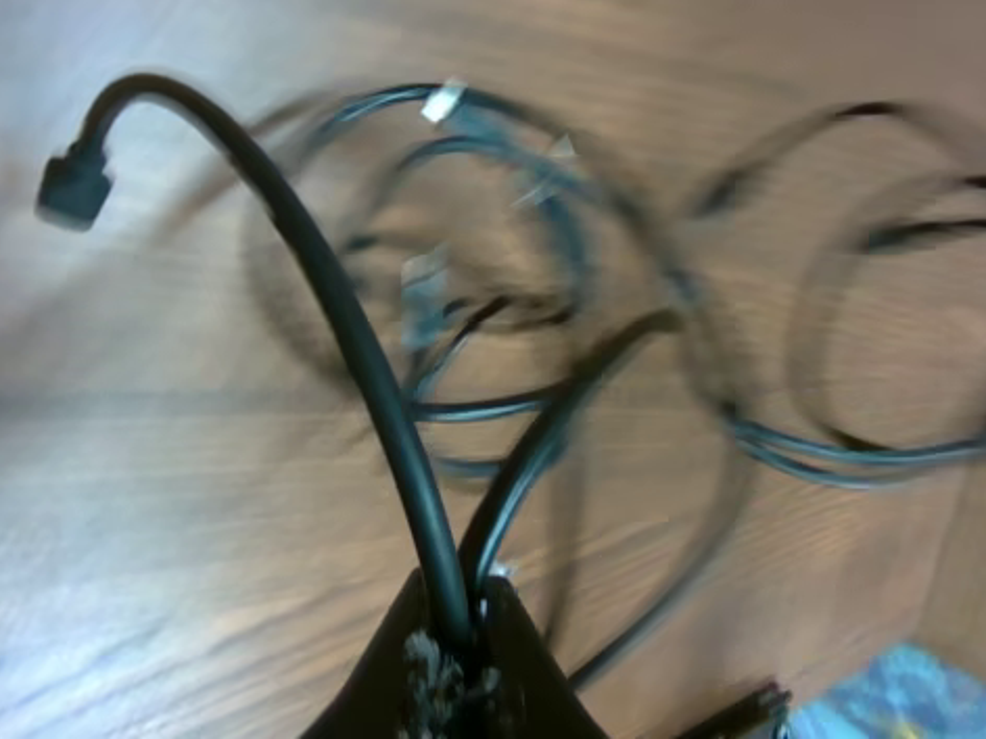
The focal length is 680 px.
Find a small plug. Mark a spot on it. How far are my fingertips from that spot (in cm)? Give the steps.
Where the fingertips would meet: at (463, 604), depth ≈ 9.5 cm
Small plug: at (76, 182), depth ≈ 18.9 cm
Forward = object depth − fingertip depth = 18.9 − 9.5 = 9.4 cm
Right of the fingertips ≈ -10.9 cm
Down from the fingertips ≈ -8.5 cm
Straight-line distance = √(forward² + right² + down²) = √(9.4² + (-10.9)² + (-8.5)²) = 16.7 cm
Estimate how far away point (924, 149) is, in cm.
53.4
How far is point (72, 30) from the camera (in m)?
0.186
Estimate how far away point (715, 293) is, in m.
0.409
